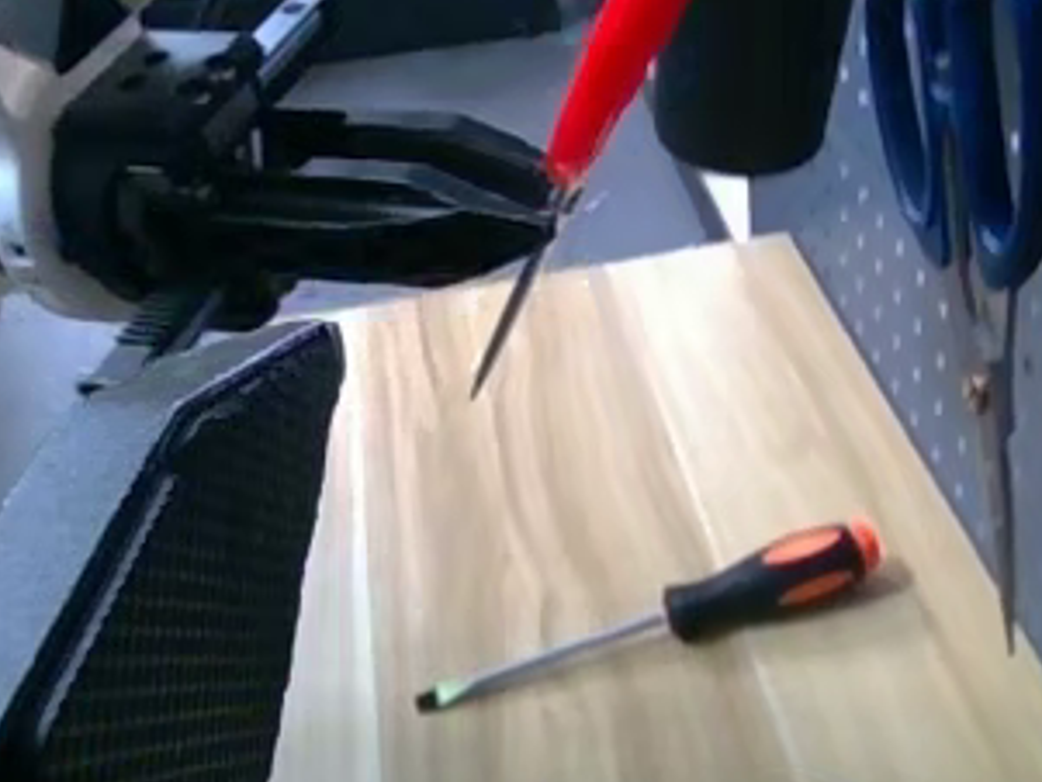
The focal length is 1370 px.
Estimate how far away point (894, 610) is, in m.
0.515
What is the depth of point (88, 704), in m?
0.064
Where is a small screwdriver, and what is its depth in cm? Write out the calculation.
Location: (818, 562)
Edge pixels: (422, 712), (876, 542)
Size in pixels = sqrt((876 - 422)**2 + (712 - 542)**2) = 485 px
Actual size ~ 17.9 cm
Distance = focal length * actual size / size in pixels = 1370 * 17.9 / 485 = 50.6 cm
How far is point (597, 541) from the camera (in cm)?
55.6
